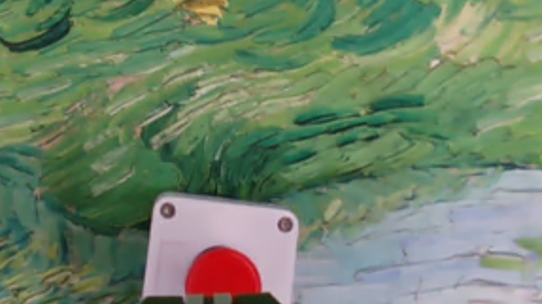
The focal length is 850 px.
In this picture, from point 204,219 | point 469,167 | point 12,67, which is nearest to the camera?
point 204,219

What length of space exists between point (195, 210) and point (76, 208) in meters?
0.094

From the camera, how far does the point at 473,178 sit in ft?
1.650

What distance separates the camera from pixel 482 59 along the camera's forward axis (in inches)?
19.78

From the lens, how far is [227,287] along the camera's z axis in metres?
0.390

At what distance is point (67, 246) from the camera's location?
1.562ft

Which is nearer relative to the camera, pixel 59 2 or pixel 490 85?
pixel 59 2

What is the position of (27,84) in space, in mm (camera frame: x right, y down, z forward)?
(-137, -38, 472)

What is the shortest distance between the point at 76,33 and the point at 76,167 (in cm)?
7.6

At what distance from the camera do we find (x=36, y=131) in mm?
473

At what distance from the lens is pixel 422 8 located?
49.6cm

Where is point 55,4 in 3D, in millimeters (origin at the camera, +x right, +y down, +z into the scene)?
(-122, -83, 473)

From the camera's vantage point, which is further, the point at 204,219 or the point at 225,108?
the point at 225,108

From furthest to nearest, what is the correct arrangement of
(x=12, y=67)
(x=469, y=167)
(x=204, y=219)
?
1. (x=469, y=167)
2. (x=12, y=67)
3. (x=204, y=219)

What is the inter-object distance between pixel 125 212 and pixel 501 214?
0.216 meters

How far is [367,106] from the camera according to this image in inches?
19.46

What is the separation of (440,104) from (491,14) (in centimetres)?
6.1

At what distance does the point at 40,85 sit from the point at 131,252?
0.107m

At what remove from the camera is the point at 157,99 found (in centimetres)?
48.0

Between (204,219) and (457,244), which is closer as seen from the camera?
(204,219)

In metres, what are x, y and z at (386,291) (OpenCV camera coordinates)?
(0.065, 0.079, 0.498)

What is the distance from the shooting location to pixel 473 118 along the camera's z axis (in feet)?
1.648

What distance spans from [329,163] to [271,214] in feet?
0.270
